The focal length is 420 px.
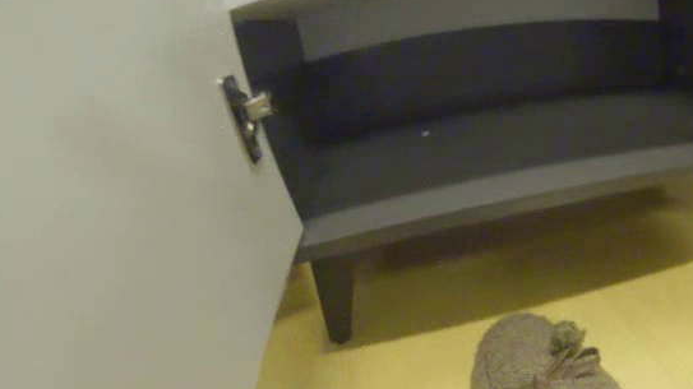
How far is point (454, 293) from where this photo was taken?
0.339 meters

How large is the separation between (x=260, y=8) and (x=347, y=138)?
0.261 m

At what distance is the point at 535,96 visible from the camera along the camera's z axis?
1.585 feet

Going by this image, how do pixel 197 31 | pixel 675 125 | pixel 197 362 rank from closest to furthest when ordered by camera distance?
pixel 197 362 → pixel 197 31 → pixel 675 125

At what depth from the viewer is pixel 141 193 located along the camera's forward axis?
0.448 feet

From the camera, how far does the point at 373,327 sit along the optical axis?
1.100ft

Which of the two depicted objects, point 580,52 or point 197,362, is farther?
point 580,52

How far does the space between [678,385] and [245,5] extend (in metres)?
0.394

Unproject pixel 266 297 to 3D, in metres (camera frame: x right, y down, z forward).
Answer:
(-0.045, 0.059, 0.208)

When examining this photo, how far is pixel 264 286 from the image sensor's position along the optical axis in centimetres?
21.2

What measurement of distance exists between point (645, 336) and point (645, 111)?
0.917ft

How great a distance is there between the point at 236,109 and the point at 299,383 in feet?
0.783

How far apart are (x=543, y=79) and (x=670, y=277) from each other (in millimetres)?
338

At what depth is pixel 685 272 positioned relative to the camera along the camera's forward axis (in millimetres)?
252

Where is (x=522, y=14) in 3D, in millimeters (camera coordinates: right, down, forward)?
(199, -272, 444)

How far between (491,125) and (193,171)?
32.2 cm

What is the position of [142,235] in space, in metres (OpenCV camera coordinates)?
(-0.074, 0.012, 0.132)

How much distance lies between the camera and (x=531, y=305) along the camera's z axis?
292 mm

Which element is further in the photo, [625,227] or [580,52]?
[580,52]

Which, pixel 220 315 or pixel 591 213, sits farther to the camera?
pixel 591 213

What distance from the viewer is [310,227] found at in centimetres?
29.9

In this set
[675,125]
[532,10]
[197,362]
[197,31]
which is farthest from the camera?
[532,10]

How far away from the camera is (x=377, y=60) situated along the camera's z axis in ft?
1.620
